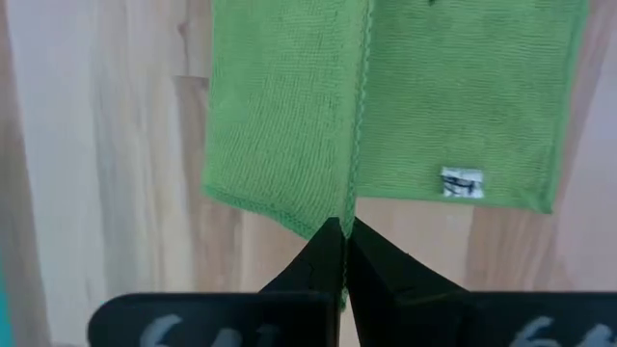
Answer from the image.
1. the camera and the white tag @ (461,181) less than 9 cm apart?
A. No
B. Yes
A.
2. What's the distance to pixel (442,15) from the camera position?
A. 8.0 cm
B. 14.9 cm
B.
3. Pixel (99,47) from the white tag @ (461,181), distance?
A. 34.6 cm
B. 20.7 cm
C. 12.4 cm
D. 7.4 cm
B.
